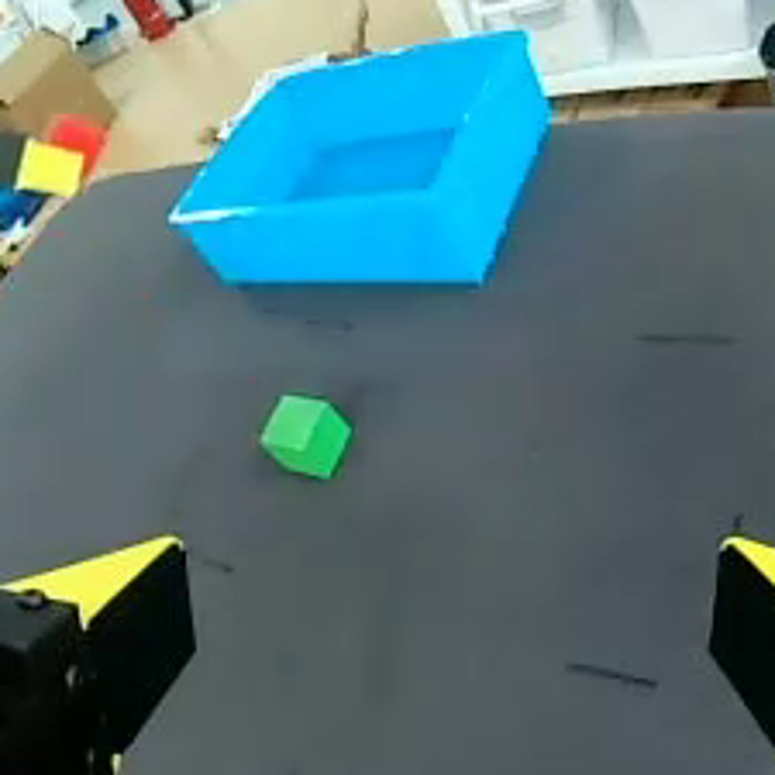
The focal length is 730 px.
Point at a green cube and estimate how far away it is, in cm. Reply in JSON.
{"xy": [308, 435], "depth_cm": 35.1}
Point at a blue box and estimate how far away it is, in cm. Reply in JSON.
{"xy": [325, 249], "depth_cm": 43.9}
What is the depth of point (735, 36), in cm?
141.8
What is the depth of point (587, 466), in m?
0.31
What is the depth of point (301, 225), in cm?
42.3
